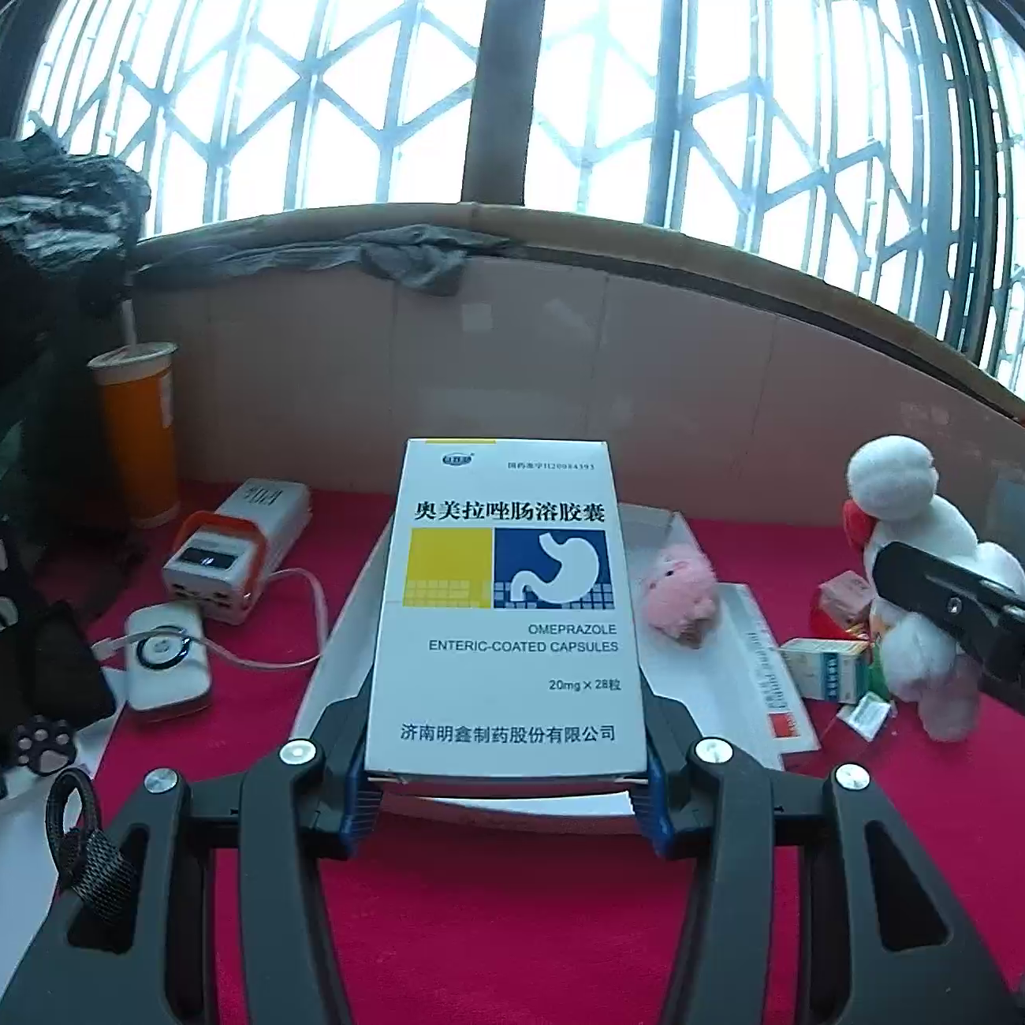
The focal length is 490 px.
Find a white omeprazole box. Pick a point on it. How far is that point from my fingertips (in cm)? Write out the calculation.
Where the fingertips would meet: pixel (502, 657), depth ≈ 13.1 cm
White omeprazole box: pixel (509, 615), depth ≈ 9.0 cm
Forward = object depth - fingertip depth = 9.0 - 13.1 = -4.1 cm
Right of the fingertips ≈ 0.1 cm
Down from the fingertips ≈ -1.9 cm
Distance = sqrt(forward^2 + right^2 + down^2) = sqrt((-4.1)^2 + 0.1^2 + (-1.9)^2) = 4.5 cm
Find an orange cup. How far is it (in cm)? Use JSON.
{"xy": [139, 434], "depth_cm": 33.6}
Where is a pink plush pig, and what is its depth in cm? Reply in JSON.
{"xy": [680, 591], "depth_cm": 32.4}
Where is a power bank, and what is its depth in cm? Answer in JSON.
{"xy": [225, 559], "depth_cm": 30.3}
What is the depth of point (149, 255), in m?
0.343
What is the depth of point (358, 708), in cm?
8.7
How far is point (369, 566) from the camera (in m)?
0.321
